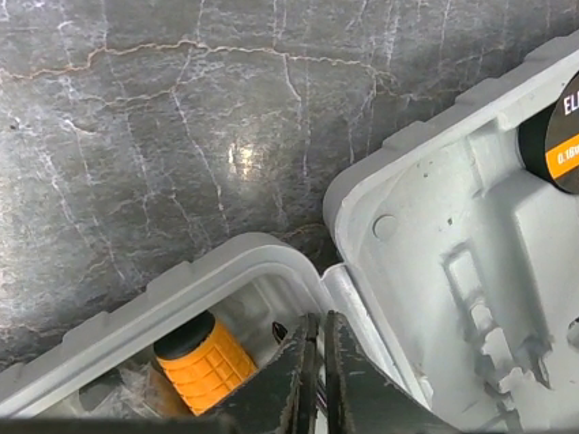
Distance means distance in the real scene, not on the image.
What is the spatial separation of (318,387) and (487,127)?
11.0cm

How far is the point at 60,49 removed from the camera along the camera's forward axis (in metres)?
0.13

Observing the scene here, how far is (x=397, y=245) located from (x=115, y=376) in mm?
95

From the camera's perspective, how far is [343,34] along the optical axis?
0.15m

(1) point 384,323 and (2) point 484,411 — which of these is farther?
(2) point 484,411

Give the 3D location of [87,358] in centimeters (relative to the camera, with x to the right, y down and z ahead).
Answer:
(-4.9, 3.5, 13.2)

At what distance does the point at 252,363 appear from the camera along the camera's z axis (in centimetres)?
16.0

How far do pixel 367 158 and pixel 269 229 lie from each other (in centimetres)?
3.6

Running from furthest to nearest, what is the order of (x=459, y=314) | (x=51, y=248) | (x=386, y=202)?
(x=459, y=314), (x=386, y=202), (x=51, y=248)

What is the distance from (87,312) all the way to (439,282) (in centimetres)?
11.4

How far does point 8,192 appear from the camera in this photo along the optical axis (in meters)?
0.14

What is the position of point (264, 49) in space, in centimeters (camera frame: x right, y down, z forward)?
(-0.6, -4.3, 14.4)

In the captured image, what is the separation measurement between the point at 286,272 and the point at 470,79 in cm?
8.3

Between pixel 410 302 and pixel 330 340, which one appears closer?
pixel 330 340

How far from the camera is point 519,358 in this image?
0.643 ft

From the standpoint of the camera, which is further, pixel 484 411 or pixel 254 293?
pixel 484 411

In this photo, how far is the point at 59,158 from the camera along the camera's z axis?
13.8 cm

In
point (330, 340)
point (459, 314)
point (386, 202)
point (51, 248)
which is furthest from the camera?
point (459, 314)

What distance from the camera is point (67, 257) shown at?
14.6 cm

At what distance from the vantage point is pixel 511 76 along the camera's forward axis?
16.2 centimetres

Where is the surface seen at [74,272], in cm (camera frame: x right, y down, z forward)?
(-5.8, 1.5, 14.8)

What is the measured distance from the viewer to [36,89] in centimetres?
13.1

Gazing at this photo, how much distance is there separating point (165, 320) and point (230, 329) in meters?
0.03
